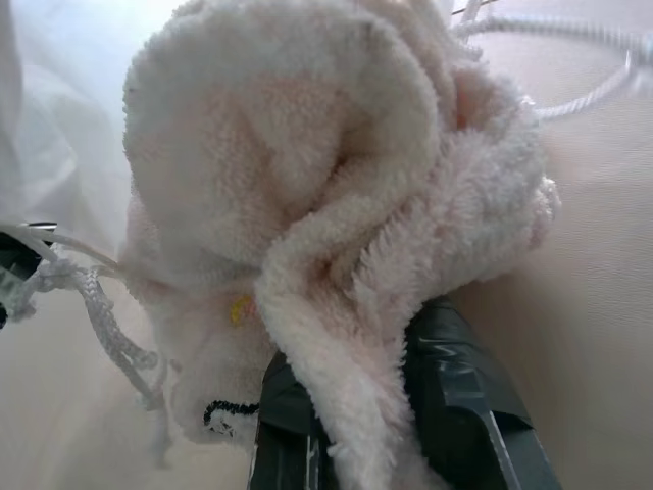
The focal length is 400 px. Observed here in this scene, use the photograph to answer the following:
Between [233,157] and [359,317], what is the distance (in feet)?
0.105

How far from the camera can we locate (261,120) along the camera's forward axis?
0.206ft

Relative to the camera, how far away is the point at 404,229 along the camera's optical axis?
0.202 feet

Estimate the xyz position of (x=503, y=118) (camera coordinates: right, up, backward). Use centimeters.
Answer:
(3.1, 2.1, -6.7)

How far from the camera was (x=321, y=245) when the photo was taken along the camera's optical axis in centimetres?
6.1

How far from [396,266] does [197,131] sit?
38mm

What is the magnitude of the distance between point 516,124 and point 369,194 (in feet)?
0.092

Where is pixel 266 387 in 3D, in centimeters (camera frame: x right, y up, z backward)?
(-0.7, -2.2, -6.1)

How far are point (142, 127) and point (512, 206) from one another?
6.2cm

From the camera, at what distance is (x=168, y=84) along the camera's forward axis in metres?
0.062

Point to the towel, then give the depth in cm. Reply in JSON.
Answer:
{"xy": [305, 184], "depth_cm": 6.6}

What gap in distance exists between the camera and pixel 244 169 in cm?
6.5

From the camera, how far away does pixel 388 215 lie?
0.062m

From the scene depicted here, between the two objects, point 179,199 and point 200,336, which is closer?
point 179,199

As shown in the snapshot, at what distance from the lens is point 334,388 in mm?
56

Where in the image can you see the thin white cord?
(102,316)

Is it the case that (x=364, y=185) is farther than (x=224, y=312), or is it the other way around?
(x=224, y=312)

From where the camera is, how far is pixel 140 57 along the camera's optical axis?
62mm
